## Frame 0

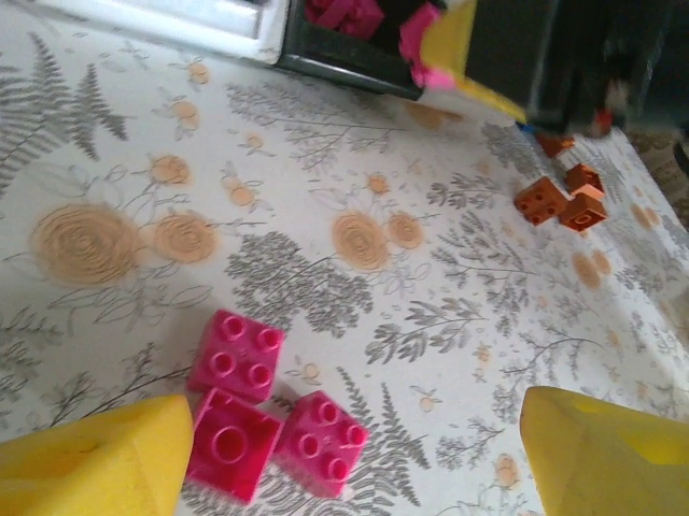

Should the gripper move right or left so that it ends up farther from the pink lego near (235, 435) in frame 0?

Right.

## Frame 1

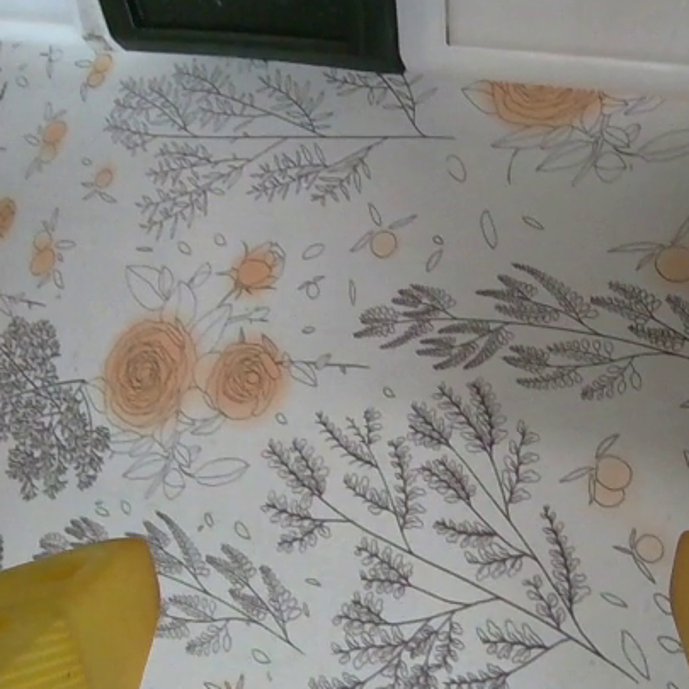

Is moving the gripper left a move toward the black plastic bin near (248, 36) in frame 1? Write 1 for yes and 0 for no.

1

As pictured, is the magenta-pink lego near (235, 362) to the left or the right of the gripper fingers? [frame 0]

Left.

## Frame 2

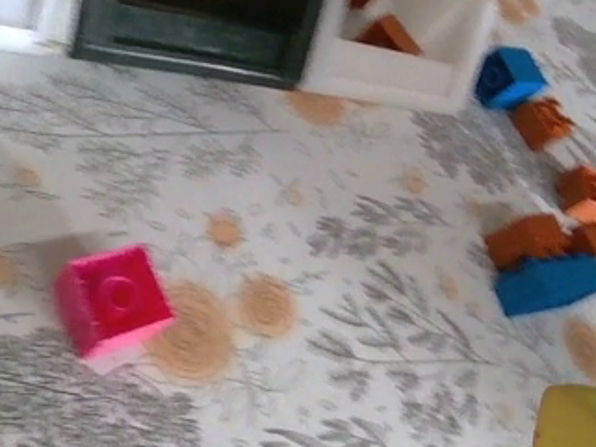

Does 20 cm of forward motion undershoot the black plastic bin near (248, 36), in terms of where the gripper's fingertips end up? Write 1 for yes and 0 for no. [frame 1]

0

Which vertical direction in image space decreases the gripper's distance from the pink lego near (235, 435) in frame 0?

Down.

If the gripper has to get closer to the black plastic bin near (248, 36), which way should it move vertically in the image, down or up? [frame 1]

Up.

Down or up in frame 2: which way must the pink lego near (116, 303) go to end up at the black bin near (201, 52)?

Up.

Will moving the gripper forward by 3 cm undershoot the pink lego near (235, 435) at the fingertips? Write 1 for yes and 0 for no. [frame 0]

1

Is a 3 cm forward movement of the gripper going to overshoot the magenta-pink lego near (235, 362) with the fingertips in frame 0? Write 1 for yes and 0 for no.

0

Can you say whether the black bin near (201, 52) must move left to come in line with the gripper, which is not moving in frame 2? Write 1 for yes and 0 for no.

0

